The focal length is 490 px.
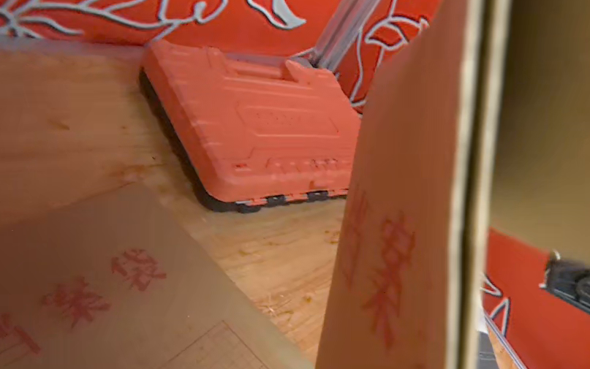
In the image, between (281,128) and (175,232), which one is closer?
(175,232)

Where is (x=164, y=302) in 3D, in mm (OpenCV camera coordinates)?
(-109, 101, 475)

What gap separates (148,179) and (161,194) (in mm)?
20

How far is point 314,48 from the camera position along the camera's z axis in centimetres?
89.9

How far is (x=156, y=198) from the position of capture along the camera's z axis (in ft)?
1.796

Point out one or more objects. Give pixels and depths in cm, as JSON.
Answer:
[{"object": "orange tool case", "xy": [251, 123], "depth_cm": 60.2}]

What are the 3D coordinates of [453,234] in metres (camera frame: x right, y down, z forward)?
(0.024, 0.007, 0.070)

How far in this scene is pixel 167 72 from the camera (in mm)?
591

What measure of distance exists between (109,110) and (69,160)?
82mm

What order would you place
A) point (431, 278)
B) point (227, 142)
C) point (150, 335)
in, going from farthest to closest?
point (227, 142)
point (150, 335)
point (431, 278)

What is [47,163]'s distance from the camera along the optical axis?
0.518m

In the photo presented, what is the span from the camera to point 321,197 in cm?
63.7

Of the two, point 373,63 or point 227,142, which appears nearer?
point 227,142

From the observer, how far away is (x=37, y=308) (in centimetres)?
42.9

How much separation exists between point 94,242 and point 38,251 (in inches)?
1.60

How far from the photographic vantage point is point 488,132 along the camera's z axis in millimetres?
69

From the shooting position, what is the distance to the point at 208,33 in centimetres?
75.3
